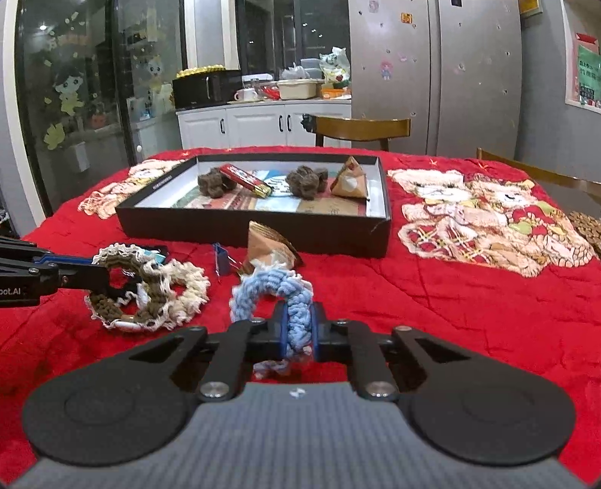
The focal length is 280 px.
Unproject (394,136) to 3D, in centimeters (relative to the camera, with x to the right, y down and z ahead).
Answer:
(37.6, -42.8, 102.8)

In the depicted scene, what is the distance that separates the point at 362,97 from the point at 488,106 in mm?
668

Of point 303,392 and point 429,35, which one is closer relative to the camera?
point 303,392

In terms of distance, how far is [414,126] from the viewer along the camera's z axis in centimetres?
125.7

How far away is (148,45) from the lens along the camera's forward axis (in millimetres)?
1539

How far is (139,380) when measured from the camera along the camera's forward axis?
0.054 m

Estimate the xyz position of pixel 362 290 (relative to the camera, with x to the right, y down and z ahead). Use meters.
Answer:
(0.050, 0.037, 0.224)

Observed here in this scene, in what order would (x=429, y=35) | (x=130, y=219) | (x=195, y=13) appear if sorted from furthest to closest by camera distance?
(x=195, y=13) → (x=429, y=35) → (x=130, y=219)

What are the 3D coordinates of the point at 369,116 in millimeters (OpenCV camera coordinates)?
(351, -644, 1302)

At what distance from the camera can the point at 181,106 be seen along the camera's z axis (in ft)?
6.204

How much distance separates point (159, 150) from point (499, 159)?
7.331ft

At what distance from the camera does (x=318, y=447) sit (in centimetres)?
4.0

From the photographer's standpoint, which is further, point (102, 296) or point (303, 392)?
point (102, 296)

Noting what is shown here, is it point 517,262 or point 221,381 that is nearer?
point 221,381

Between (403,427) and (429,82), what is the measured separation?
1.477m

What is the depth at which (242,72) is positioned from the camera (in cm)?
207.4

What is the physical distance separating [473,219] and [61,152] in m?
1.889

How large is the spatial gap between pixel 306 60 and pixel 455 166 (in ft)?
5.863

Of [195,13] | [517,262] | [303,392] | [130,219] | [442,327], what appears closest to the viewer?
[303,392]

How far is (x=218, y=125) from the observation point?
188.7cm

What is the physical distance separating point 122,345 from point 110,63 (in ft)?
6.653

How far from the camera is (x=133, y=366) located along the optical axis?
0.059 meters

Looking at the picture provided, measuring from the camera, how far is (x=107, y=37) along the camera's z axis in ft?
3.798
